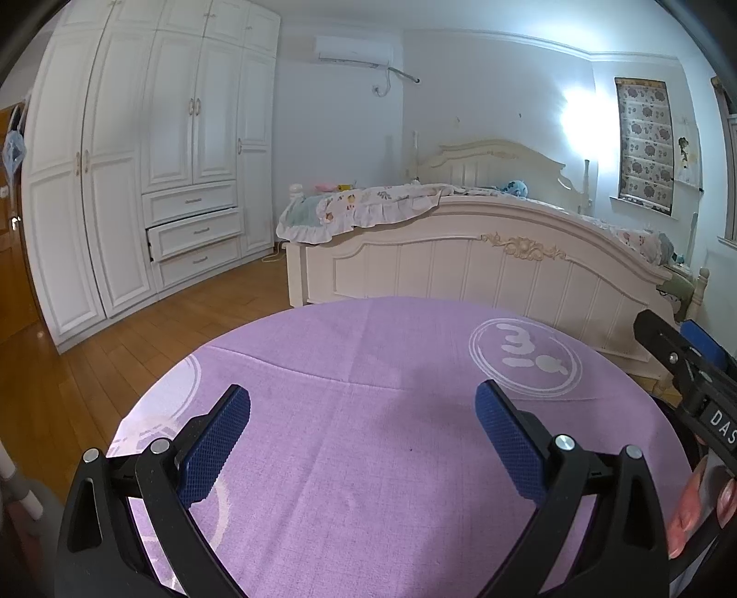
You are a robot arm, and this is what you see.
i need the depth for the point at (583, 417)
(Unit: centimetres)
That's 21cm.

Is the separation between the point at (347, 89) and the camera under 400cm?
Yes

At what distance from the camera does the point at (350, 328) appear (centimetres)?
I'd estimate 35cm.

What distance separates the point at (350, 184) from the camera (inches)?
Maybe 107in.

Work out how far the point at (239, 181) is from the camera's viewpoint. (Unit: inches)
I'd estimate 82in.

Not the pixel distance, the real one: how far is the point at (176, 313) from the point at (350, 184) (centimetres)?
That's roughly 207cm.

